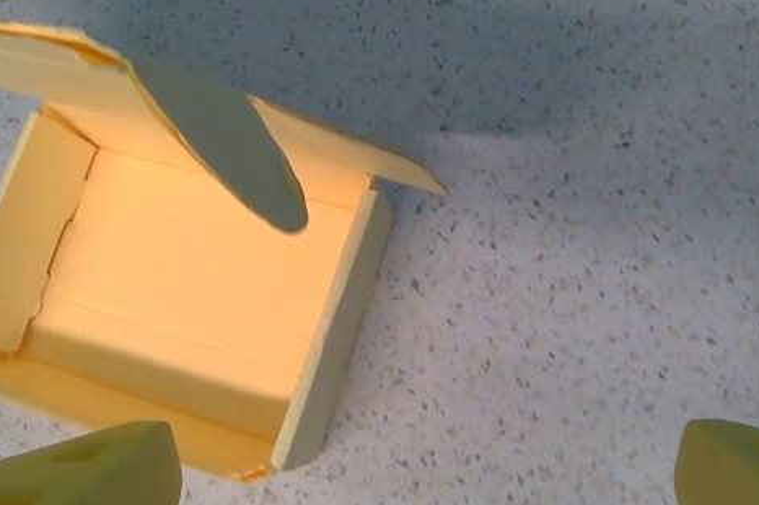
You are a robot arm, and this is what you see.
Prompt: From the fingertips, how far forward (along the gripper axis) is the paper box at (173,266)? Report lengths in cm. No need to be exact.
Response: 17 cm

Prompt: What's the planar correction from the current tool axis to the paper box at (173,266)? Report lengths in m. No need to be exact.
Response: 0.11 m left, 0.07 m down

